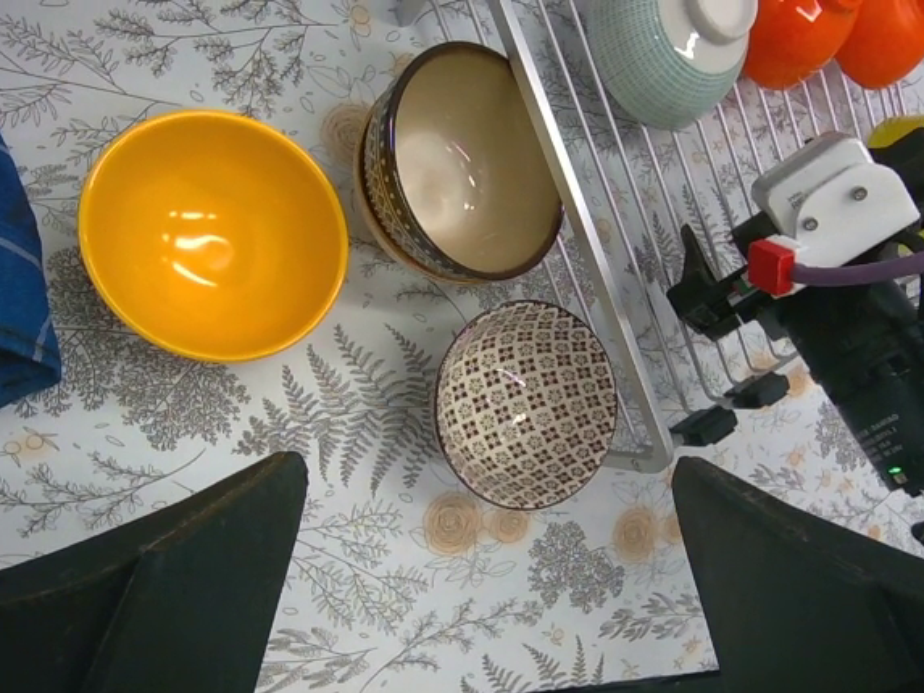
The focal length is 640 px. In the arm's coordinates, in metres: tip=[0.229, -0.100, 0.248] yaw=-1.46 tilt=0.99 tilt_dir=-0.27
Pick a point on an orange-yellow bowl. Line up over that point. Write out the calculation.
Orange-yellow bowl: at (213, 234)
Going straight down, the gripper lands at: (290, 431)
Error right in the picture: about -0.042 m
Error up in the picture: about 0.099 m
Picture right, in the arm's axes = (cos(yaw), sin(yaw)) = (cos(-1.46), sin(-1.46)) = (0.111, -0.994)
Picture up, in the arm's axes = (-sin(yaw), cos(yaw)) = (0.994, 0.111)
Move = error right * picture right + error up * picture up = -0.042 * (0.111, -0.994) + 0.099 * (0.994, 0.111) = (0.094, 0.053) m
Goal = tip + move = (0.229, -0.100) + (0.094, 0.053) = (0.323, -0.047) m
Length of the move = sqrt(0.094^2 + 0.053^2) = 0.108 m
Lined up already (within 0.02 m)? 0.108 >= 0.02, so no
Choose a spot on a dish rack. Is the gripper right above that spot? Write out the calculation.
Dish rack: at (632, 181)
Going straight down, the gripper lands at: (290, 431)
Error right in the picture: about 0.234 m
Error up in the picture: about 0.175 m
Picture right, in the arm's axes = (cos(yaw), sin(yaw)) = (cos(-1.46), sin(-1.46)) = (0.111, -0.994)
Picture up, in the arm's axes = (-sin(yaw), cos(yaw)) = (0.994, 0.111)
Move = error right * picture right + error up * picture up = 0.234 * (0.111, -0.994) + 0.175 * (0.994, 0.111) = (0.200, -0.213) m
Goal = tip + move = (0.229, -0.100) + (0.200, -0.213) = (0.429, -0.313) m
Length of the move = sqrt(0.200^2 + (-0.213)^2) = 0.292 m
Lined up (within 0.02 m)? 0.292 >= 0.02, so no
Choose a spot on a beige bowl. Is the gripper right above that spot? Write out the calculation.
Beige bowl: at (462, 189)
Going straight down, the gripper lands at: (290, 431)
Error right in the picture: about 0.082 m
Error up in the picture: about 0.134 m
Picture right, in the arm's axes = (cos(yaw), sin(yaw)) = (cos(-1.46), sin(-1.46)) = (0.111, -0.994)
Picture up, in the arm's axes = (-sin(yaw), cos(yaw)) = (0.994, 0.111)
Move = error right * picture right + error up * picture up = 0.082 * (0.111, -0.994) + 0.134 * (0.994, 0.111) = (0.142, -0.067) m
Goal = tip + move = (0.229, -0.100) + (0.142, -0.067) = (0.371, -0.167) m
Length of the move = sqrt(0.142^2 + (-0.067)^2) = 0.157 m
Lined up (within 0.02 m)? 0.157 >= 0.02, so no
